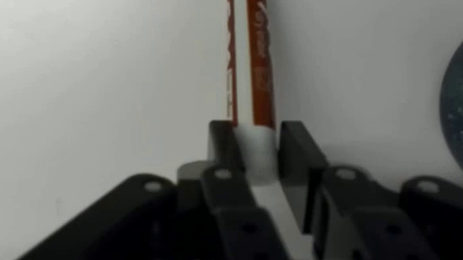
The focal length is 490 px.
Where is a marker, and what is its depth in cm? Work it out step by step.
Location: (250, 105)
Endpoints: (228, 51), (269, 49)
Span in the image = √((269 - 228)² + (51 - 49)²) = 41 px
Actual span ≈ 1.6 cm
Depth = focal length · actual span / span in the image = 490 · 1.6 / 41 = 19.1 cm
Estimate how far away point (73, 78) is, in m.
0.229
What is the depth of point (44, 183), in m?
0.230
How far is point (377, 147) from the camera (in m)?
0.226
